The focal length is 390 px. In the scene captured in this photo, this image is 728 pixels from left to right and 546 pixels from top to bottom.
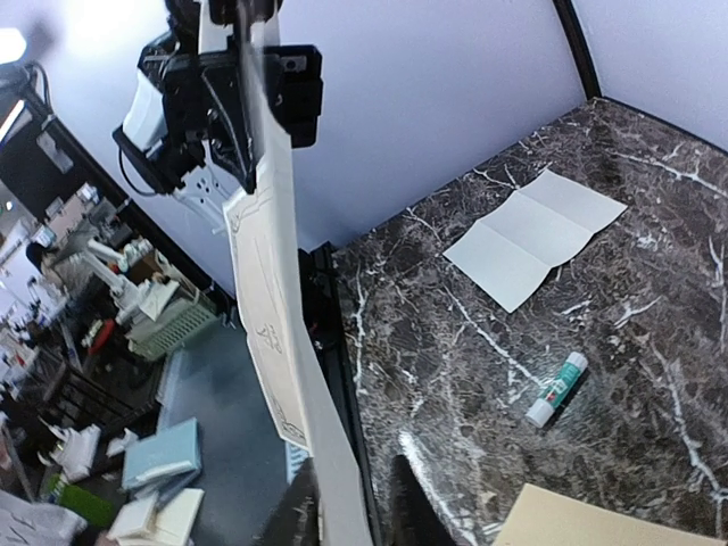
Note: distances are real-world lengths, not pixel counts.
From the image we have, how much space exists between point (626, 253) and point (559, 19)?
559mm

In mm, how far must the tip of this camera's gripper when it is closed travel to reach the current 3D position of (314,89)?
228

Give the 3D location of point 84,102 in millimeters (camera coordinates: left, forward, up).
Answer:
(534, 597, 339)

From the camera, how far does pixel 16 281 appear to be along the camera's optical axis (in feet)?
8.994

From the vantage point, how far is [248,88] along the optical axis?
0.627ft

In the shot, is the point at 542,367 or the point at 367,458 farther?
the point at 367,458

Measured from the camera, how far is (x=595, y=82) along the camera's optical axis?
2.276 ft

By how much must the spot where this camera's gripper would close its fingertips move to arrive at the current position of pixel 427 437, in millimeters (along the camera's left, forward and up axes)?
(-87, 339, -143)

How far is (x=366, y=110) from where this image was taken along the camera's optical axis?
70.5 centimetres

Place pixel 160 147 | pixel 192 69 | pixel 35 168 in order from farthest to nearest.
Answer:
1. pixel 35 168
2. pixel 160 147
3. pixel 192 69

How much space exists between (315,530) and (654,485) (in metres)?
0.373

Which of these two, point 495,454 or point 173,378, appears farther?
point 173,378

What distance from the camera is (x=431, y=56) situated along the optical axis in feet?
2.160

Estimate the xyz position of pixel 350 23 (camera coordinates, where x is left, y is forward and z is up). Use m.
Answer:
(0.005, 0.606, 0.452)

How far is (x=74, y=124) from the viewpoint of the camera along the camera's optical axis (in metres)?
0.615

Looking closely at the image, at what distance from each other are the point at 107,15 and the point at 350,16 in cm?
46.0

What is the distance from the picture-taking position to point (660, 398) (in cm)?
29.8

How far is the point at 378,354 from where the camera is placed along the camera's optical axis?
0.567m

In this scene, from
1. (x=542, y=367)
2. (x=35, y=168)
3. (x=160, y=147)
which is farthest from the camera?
(x=35, y=168)

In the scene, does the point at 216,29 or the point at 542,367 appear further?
the point at 542,367

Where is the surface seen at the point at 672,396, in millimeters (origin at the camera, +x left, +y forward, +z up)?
(-324, 290, -124)

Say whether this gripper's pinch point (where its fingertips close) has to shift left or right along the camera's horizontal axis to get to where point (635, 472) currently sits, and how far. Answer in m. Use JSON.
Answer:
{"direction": "right", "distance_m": 0.267}

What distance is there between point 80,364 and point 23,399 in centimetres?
67.4

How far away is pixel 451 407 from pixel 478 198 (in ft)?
1.324

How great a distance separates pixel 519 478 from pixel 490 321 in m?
0.216

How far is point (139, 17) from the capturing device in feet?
1.744

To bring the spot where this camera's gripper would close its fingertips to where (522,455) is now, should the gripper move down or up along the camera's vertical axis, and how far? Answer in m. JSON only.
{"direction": "down", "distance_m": 0.138}
